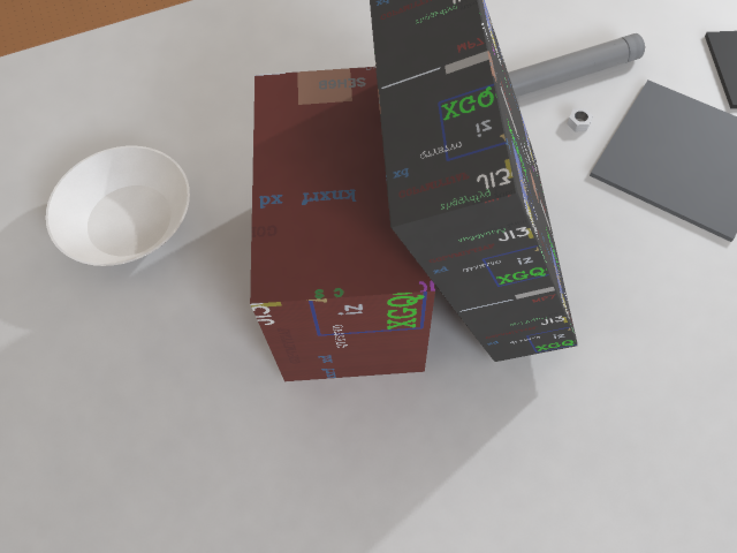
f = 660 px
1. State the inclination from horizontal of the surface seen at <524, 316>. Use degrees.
90 deg
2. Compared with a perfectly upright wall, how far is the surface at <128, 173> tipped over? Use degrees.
41 deg
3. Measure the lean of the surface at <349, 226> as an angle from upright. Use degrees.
90 deg
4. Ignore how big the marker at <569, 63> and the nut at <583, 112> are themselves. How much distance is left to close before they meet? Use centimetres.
2 cm
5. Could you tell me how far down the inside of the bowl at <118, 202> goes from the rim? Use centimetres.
2 cm
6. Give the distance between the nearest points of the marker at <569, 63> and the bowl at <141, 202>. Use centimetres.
17 cm
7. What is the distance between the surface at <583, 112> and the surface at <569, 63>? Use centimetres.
3 cm
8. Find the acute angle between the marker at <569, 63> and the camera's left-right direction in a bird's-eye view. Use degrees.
20 deg
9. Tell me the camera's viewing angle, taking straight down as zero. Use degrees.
28 deg
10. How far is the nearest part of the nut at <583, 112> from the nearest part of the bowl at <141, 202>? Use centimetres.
23 cm
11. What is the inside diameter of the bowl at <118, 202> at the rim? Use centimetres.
8 cm
